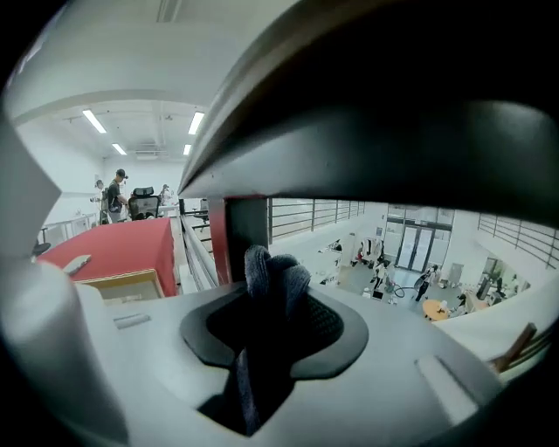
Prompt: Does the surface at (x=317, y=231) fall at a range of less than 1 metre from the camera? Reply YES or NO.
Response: NO

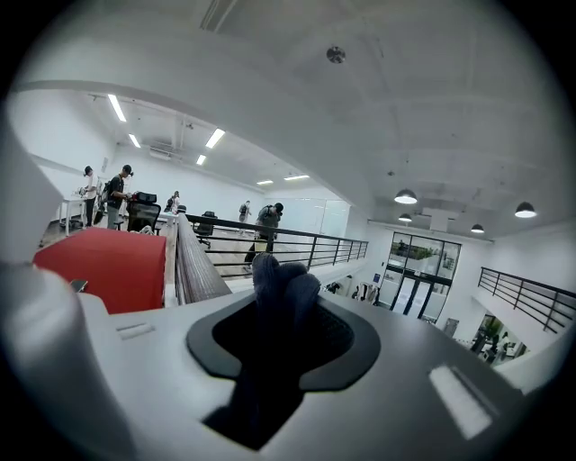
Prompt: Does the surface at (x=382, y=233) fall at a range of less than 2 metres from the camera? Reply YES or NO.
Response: NO

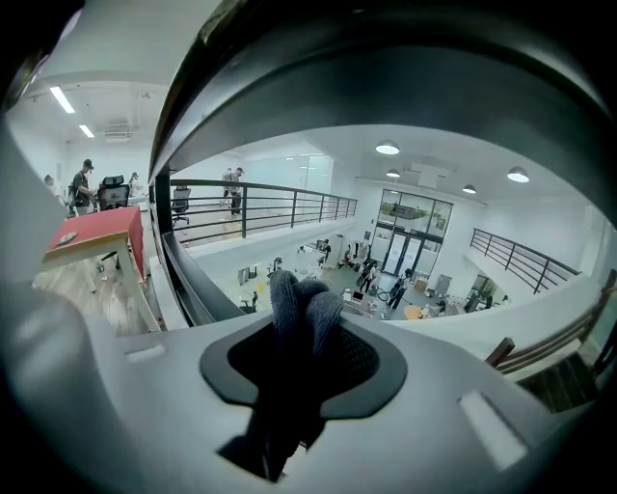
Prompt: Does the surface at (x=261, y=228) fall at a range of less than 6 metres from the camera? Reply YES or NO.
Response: YES

